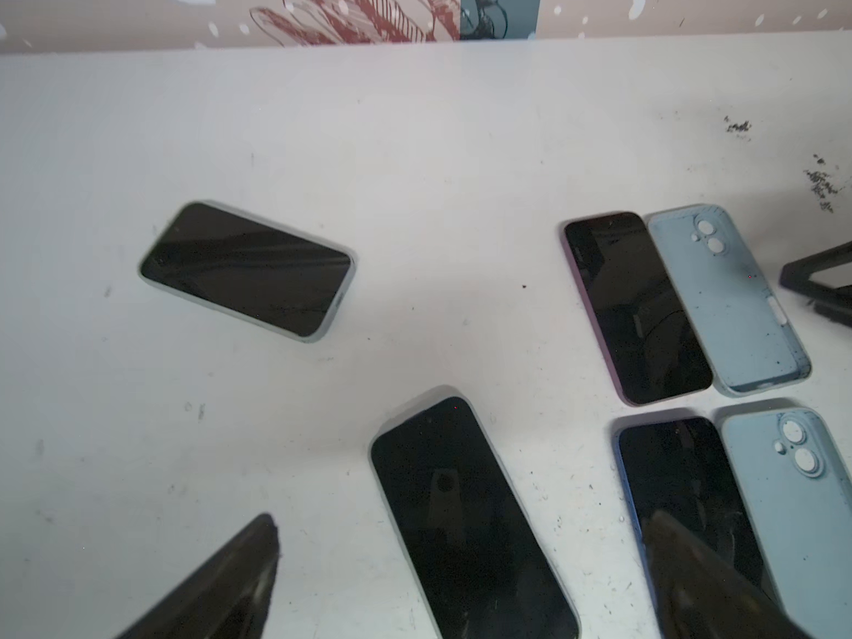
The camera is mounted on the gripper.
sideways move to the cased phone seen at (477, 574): Right 1.1 centimetres
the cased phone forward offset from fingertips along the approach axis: 6.7 centimetres
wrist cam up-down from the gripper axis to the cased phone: Down 13.2 centimetres
